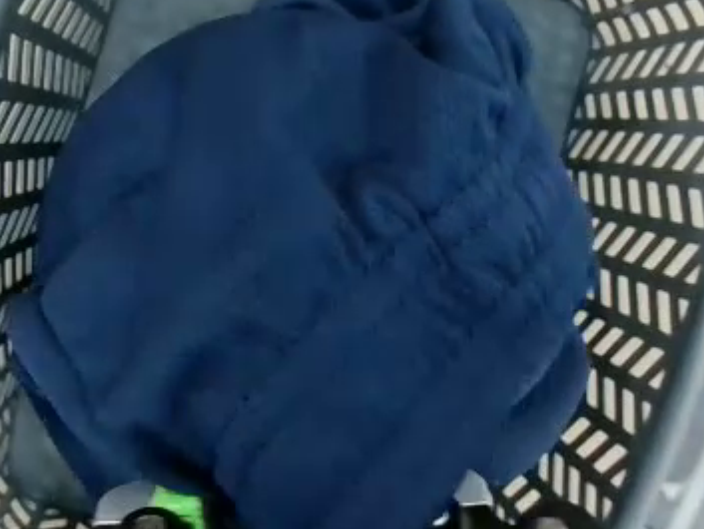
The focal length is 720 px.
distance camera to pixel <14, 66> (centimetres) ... 17
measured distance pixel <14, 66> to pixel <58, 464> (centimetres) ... 19
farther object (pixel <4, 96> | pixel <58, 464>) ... pixel <58, 464>
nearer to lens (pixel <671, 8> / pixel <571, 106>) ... pixel <671, 8>
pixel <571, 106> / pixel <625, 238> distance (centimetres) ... 8
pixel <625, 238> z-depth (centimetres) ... 25
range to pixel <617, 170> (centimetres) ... 27
